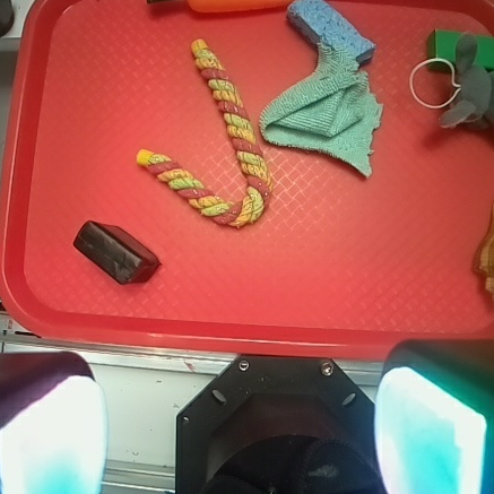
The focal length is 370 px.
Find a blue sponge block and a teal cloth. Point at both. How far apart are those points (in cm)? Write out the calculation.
Blue sponge block: at (329, 26), depth: about 31.3 cm
Teal cloth: at (325, 118), depth: about 30.9 cm
Difference across the image: about 8.2 cm
Depth difference = 31.3 - 30.9 = 0.4 cm
Straight-line distance = sqrt(difference across the image^2 + depth difference^2) = sqrt(8.2^2 + 0.4^2) = 8.2 cm
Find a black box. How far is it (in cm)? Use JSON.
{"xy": [115, 251], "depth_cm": 28.1}
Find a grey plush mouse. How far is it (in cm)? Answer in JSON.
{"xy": [484, 92], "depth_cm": 28.6}
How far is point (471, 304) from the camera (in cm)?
30.6
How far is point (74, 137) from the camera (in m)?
0.323
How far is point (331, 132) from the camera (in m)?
0.308
